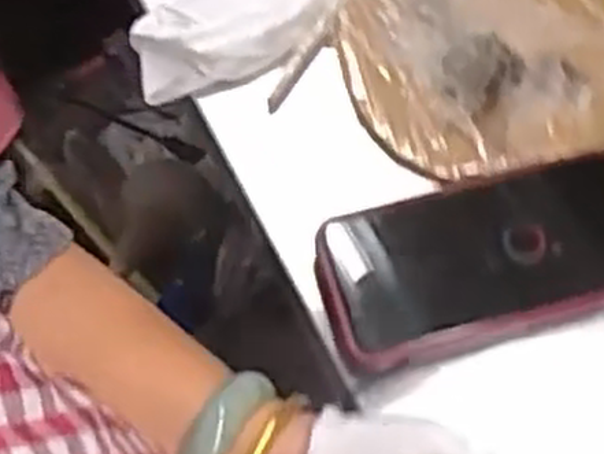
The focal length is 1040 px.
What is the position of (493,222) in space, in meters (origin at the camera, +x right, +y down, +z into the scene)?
(0.094, -0.002, 0.517)

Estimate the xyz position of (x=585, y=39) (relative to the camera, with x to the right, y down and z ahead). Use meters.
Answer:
(0.154, -0.102, 0.567)

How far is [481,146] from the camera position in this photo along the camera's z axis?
1.800 ft

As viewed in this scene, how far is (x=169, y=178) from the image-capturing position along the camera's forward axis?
1.042 meters

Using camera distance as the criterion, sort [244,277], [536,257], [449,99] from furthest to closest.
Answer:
[244,277] → [449,99] → [536,257]

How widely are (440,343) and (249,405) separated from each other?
0.365ft

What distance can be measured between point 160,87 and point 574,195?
0.757ft

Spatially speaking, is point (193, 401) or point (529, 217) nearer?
point (193, 401)

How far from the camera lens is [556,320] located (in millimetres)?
506

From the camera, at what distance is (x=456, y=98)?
1.823ft

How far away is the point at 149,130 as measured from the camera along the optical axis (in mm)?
1056

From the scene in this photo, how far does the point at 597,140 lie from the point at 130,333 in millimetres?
264

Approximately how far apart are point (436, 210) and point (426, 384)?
0.085 m

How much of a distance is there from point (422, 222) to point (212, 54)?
149 millimetres

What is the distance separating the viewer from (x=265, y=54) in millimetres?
573

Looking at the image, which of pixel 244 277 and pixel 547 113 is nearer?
pixel 547 113

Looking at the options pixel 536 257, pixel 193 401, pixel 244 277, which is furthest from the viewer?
pixel 244 277

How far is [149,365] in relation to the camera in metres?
0.443

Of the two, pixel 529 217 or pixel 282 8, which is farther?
pixel 282 8

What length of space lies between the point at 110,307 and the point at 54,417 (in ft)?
0.505

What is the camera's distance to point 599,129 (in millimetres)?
549

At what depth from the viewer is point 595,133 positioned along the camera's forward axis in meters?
0.549

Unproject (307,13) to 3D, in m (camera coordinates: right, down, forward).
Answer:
(0.003, -0.119, 0.571)
